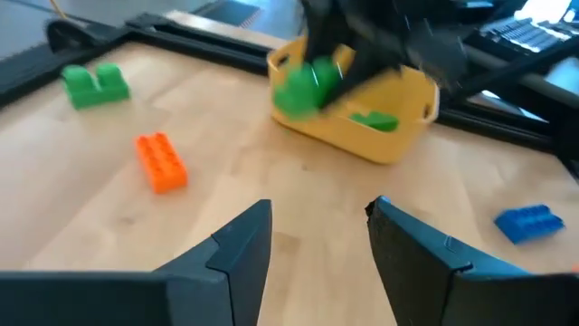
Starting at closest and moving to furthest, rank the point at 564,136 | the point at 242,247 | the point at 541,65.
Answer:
the point at 242,247 < the point at 541,65 < the point at 564,136

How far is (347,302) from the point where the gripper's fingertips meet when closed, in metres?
0.158

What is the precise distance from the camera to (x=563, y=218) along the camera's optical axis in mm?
358

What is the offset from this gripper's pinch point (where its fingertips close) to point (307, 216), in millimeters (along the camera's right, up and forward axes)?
(5, -31, 180)

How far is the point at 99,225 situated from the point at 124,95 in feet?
0.638

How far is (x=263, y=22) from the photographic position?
3.117m

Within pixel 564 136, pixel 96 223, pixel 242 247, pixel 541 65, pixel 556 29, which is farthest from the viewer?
pixel 556 29

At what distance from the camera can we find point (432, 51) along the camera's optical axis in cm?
20.2

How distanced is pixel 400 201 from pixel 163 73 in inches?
14.75

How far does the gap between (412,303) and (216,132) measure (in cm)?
31.9

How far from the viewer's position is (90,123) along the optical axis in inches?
13.00

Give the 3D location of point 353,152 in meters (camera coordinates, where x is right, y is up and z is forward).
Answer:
(0.076, 0.016, 0.366)

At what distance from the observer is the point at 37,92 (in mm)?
353

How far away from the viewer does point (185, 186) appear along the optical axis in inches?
11.38

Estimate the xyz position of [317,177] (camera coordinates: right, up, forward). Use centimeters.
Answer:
(2.9, -1.3, 33.4)

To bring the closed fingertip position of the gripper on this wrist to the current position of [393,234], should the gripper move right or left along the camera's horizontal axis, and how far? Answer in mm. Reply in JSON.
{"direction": "right", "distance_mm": 18}

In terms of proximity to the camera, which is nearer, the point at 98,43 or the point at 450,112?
the point at 98,43

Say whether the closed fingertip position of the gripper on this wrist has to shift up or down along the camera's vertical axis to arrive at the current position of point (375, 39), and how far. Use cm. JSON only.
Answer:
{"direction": "up", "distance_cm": 11.8}

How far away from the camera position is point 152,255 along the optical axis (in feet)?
0.765

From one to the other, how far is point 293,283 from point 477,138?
0.397m

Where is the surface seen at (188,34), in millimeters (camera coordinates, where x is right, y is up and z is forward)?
(-182, 230, 513)

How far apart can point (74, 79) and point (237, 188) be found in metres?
0.228

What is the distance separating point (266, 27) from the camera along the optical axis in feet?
9.830

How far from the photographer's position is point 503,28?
1.966ft

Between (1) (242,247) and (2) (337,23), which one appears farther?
(2) (337,23)

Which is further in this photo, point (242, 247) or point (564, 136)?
point (564, 136)

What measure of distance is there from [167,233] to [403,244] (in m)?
0.223
